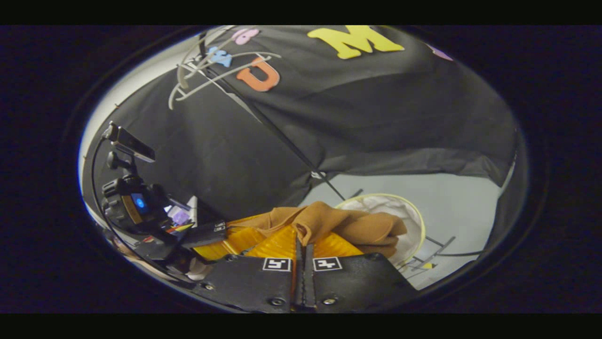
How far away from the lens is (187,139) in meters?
0.833

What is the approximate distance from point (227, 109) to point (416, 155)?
1.302 metres

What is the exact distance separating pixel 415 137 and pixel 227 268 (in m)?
1.004

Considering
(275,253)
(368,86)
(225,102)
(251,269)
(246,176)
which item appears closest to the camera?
(251,269)

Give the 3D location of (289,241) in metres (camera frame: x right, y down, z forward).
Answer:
(-0.010, 0.055, 0.105)

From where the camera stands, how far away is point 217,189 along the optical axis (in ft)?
3.665

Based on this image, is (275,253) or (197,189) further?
(197,189)

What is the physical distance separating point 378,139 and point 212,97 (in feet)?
3.693

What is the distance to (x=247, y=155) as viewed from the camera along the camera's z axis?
39.59 inches

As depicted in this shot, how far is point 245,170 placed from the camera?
1105 millimetres

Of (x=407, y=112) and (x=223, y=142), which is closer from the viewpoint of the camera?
(x=407, y=112)

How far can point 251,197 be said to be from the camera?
1319 mm

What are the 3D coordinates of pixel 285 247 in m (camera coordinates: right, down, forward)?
(-0.012, 0.057, 0.097)

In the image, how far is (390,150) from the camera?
840 mm

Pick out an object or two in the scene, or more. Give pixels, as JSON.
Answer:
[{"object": "round hamper", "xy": [421, 226]}, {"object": "brown garment", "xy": [357, 226]}]

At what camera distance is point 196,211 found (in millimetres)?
908

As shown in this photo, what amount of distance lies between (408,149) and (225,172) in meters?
1.440

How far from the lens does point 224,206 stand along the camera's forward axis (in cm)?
116.5
